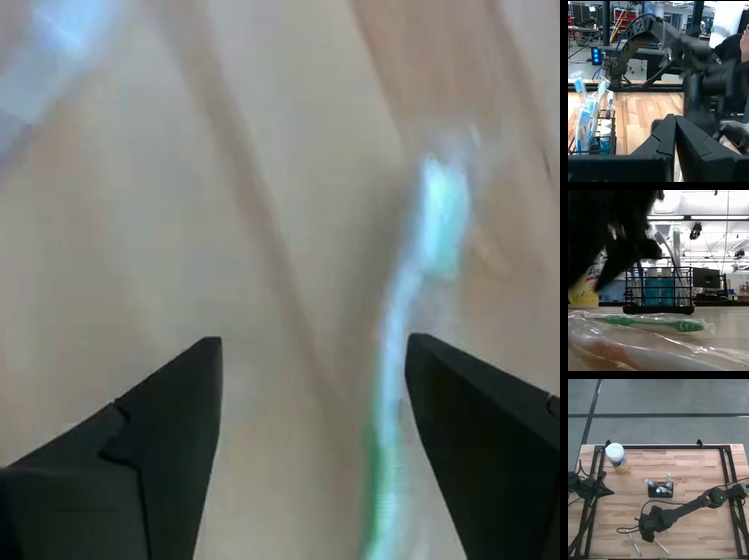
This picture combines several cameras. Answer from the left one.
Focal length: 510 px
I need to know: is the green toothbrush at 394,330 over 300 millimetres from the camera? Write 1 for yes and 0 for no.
0
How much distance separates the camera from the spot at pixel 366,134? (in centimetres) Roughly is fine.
~15 centimetres.
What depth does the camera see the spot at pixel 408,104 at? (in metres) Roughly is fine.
~0.15 metres.
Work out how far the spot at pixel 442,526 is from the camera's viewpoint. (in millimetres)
~137 millimetres.
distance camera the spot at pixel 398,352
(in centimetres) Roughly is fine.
~14 centimetres.
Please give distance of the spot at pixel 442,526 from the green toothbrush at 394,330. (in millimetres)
~54 millimetres.
